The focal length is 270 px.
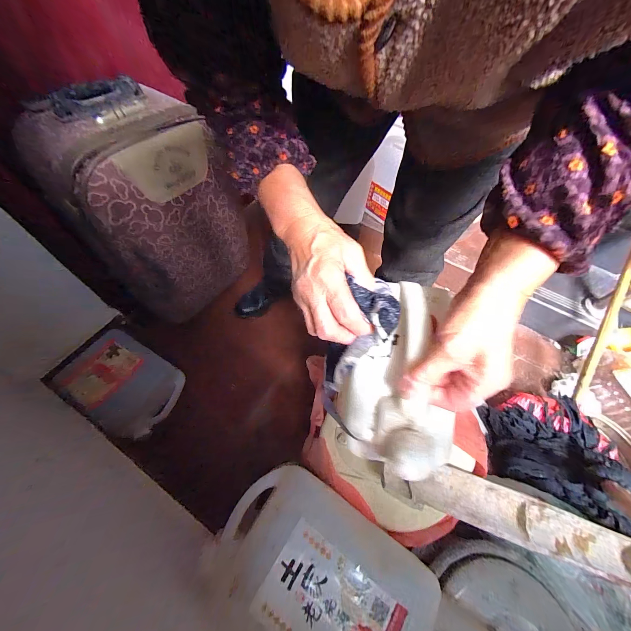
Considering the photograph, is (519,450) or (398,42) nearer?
(398,42)

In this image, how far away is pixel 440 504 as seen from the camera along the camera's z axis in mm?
406

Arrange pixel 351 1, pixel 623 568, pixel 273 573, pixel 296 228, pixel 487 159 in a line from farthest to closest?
pixel 623 568 → pixel 487 159 → pixel 273 573 → pixel 296 228 → pixel 351 1

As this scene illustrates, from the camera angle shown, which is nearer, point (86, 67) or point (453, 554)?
point (453, 554)

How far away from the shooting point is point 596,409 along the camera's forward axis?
77.6cm

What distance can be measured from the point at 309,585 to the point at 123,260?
81.5 centimetres

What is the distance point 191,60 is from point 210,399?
764mm

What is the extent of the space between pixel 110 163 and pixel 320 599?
27.39 inches

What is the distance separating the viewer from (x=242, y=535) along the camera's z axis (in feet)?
1.211

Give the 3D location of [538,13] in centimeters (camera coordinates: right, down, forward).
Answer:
(10.0, -13.5, 12.0)

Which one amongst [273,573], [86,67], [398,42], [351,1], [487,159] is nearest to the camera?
[351,1]

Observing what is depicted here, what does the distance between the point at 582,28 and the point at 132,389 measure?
86.2 cm

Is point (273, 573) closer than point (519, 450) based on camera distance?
Yes

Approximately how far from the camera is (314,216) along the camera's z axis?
0.277 m

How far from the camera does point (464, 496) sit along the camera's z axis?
1.393 ft

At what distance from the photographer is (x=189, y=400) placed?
776 mm

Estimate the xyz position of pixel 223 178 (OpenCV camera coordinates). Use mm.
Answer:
(-222, -333, 650)

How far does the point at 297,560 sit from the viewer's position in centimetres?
31.7

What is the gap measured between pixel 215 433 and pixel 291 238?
693 millimetres

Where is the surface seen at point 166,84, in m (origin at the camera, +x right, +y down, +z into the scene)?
(-0.368, -0.572, 0.663)

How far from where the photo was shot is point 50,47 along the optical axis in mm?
510

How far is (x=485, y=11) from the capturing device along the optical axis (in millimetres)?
134

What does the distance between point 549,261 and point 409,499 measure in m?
0.353
